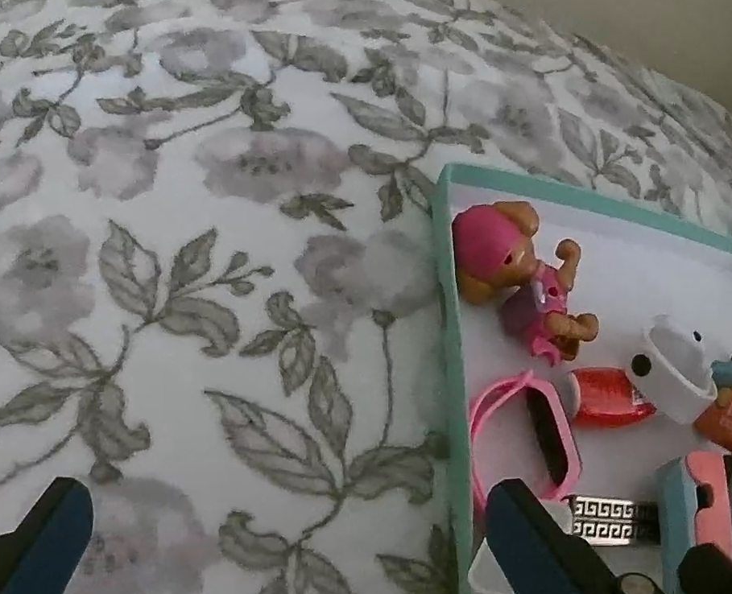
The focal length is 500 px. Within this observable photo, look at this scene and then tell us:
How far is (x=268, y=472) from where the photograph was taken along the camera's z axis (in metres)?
0.176

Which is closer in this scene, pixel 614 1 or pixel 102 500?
pixel 102 500

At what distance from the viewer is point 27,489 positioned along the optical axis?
5.87 inches

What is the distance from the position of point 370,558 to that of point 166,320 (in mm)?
128

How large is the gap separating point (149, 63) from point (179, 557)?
0.277 metres

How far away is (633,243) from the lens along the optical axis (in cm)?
27.5

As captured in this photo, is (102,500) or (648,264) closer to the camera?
(102,500)

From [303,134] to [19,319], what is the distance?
17.4 centimetres

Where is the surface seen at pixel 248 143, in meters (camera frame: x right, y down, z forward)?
(-0.061, -0.084, 0.253)

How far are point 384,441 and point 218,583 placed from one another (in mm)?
85

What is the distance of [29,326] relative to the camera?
18.1 cm

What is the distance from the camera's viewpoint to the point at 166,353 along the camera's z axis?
7.47 inches

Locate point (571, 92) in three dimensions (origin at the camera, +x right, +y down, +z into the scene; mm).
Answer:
(169, -165, 351)

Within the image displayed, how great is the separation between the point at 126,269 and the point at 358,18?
266 millimetres

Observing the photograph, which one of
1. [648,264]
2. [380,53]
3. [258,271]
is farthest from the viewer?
[380,53]

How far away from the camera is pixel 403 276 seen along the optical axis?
0.230m

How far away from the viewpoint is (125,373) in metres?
0.182

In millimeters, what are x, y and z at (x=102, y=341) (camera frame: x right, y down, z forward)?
(-110, 17, 186)

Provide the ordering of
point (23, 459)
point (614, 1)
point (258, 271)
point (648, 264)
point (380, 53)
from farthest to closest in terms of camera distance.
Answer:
point (614, 1), point (380, 53), point (648, 264), point (258, 271), point (23, 459)

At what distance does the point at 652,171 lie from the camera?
312 millimetres

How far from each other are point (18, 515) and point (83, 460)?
3.7 centimetres

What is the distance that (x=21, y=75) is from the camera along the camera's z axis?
261 mm

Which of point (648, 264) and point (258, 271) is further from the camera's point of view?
point (648, 264)
